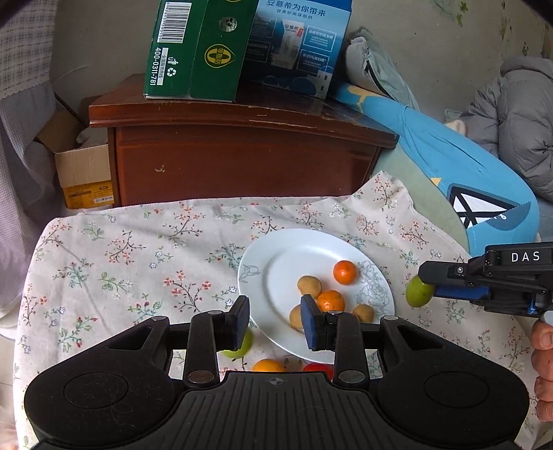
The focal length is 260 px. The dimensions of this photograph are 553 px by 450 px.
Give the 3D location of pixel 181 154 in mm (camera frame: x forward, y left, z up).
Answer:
(315, 128, 113)

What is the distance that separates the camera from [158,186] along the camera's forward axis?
13.15 inches

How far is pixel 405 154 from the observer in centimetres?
40.8

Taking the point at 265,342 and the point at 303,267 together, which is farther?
the point at 303,267

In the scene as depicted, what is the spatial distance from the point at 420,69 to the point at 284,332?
1.051 metres

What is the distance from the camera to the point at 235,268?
310 millimetres

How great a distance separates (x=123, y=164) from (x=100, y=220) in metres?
0.086

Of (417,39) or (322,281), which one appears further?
(417,39)

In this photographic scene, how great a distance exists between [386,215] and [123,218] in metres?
0.444

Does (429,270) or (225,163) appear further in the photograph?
(225,163)

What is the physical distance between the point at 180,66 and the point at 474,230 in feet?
1.454

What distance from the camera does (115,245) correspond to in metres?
0.288

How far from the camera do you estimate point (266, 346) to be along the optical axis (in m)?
0.243

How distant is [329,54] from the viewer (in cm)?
44.7

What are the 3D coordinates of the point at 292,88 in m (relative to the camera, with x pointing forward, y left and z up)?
(0.507, -0.033, 0.336)

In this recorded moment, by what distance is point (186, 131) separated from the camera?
29.5cm

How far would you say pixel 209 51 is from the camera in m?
0.229

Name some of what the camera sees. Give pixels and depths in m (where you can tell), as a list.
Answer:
- desk (138,263): 0.280 m
- red tomato (318,367)
